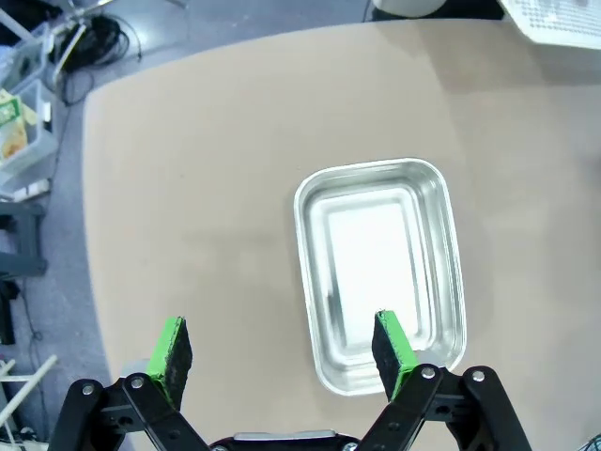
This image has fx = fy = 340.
Question: Please report the distance between the lens and the spot at pixel <356, 209>. Measure in centimeters. Digits only.
Answer: 31.8

Question: How far off is the spot at pixel <549, 157> from whoever took this picture? Measure in centimeters. Digits only.
Answer: 31.1

Question: How far is it from the spot at pixel <550, 308> over to the spot at pixel <356, 209>? Measure in centimeters. Digits only.
Answer: 25.1

Question: In this image, which is closer: the spot at pixel <44, 65> or the spot at pixel <342, 213>?
Answer: spot at pixel <342, 213>

Question: For the log: distance between the spot at pixel <393, 284> and the spot at pixel <400, 185>? Measure in centimeters. Digits only.
Answer: 9.4

Question: Estimate the camera's range to the spot at pixel <393, 284>. Measure in centimeters. Digits only.
Answer: 31.1

